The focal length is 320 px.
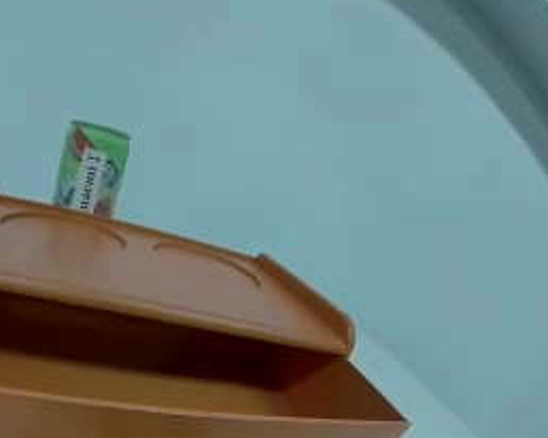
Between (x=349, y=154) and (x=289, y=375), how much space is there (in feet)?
1.601

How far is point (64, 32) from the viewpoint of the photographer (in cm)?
39.8

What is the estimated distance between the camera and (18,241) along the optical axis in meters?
0.127

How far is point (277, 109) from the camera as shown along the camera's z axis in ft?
1.789

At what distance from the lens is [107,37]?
1.392ft

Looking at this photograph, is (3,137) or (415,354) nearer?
(3,137)

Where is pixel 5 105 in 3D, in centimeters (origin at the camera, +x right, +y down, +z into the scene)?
(-36.3, -19.7, 37.3)

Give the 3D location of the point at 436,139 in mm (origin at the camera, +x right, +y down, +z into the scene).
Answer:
(332, -171, 694)

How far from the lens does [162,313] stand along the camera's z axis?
0.437 ft

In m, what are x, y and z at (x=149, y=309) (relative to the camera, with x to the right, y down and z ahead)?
(-0.054, 0.039, 0.131)

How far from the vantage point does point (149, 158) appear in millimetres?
474

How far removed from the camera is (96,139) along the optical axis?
0.801 ft

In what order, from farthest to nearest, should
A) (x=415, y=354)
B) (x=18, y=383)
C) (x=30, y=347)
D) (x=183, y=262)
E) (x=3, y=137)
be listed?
(x=415, y=354) > (x=3, y=137) > (x=183, y=262) > (x=30, y=347) > (x=18, y=383)

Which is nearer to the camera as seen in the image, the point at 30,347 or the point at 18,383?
the point at 18,383

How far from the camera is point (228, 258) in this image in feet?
0.876

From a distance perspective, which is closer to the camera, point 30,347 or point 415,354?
point 30,347

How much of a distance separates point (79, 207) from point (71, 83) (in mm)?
283

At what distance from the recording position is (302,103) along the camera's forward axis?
1.844ft

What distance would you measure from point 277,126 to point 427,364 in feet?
1.827

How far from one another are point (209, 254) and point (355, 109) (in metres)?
0.456

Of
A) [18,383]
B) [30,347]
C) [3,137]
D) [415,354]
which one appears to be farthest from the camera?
[415,354]

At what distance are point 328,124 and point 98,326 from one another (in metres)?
0.518

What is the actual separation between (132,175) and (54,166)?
0.120 m
